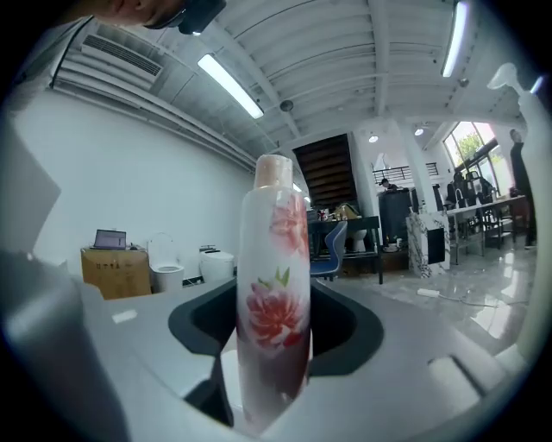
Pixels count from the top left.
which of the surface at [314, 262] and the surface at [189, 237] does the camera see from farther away The surface at [189, 237].
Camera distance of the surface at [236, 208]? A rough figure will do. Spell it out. Two hundred ninety-nine centimetres.
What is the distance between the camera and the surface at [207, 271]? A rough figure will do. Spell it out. One hundred eighty centimetres.
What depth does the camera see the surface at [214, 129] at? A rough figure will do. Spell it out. Two hundred twenty-two centimetres.
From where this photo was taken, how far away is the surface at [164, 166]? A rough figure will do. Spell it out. One hundred sixty-two centimetres.
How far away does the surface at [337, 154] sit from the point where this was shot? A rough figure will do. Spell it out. Two hundred eighty-five centimetres.
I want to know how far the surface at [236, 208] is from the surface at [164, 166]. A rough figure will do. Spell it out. One hundred seventy-two centimetres.
